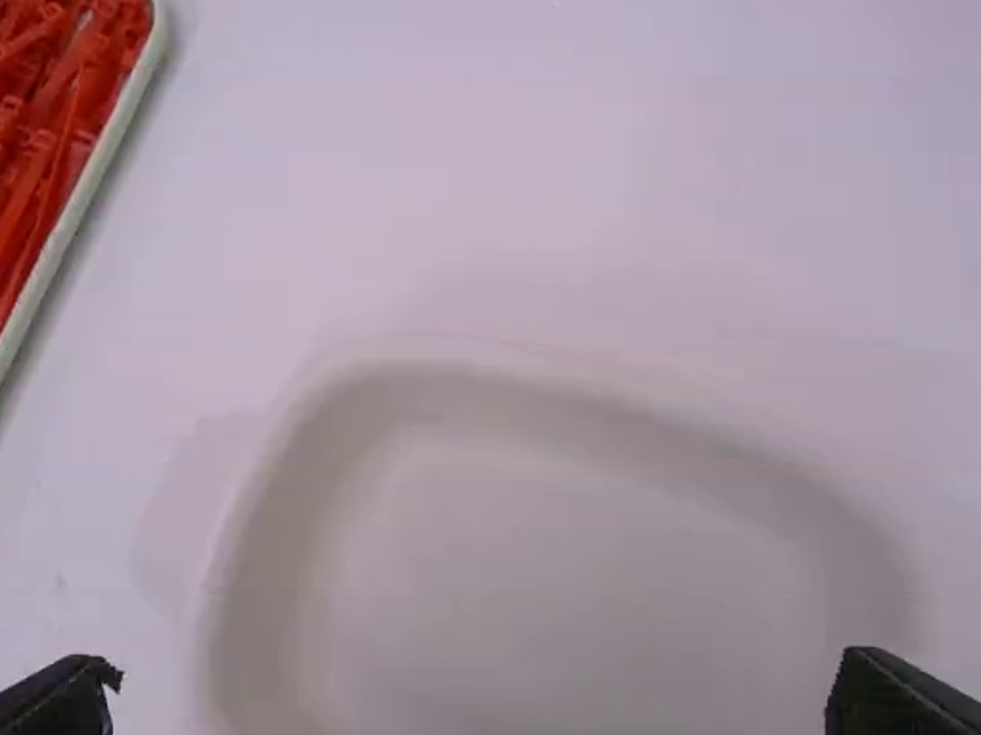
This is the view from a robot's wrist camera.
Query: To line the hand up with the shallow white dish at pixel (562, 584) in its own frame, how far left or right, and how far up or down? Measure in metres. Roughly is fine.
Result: right: 0.03 m, then down: 0.08 m
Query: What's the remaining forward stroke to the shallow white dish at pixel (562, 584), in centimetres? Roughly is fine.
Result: about 12 cm
